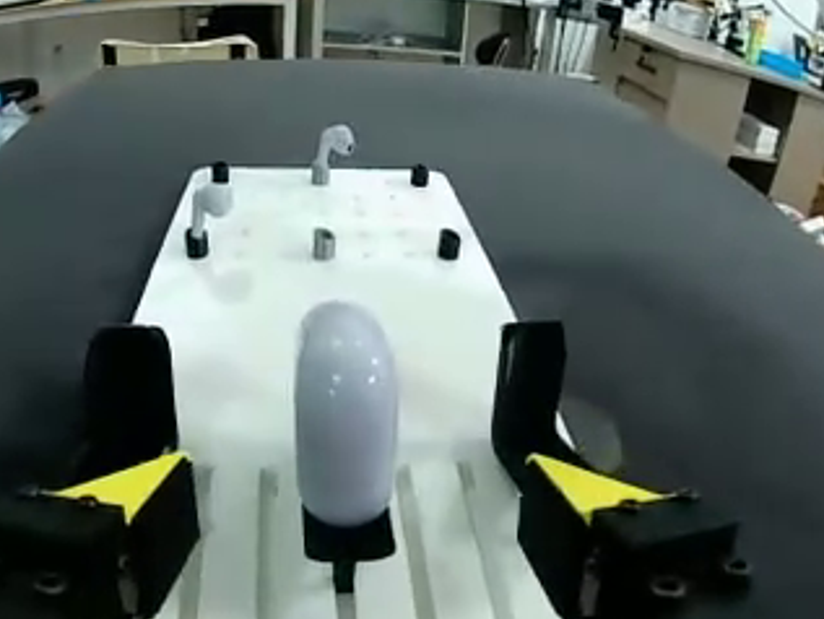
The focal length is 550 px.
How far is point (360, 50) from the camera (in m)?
2.484
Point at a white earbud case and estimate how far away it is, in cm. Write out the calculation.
Pixel: (344, 404)
Endpoints: (295, 414), (396, 414)
Span in the image = 396 − 295 = 101 px
Actual span ≈ 2.2 cm
Depth = focal length × actual span ÷ span in the image = 550 × 2.2 ÷ 101 = 12.0 cm
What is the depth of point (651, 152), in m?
0.459
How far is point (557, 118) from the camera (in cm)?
51.4
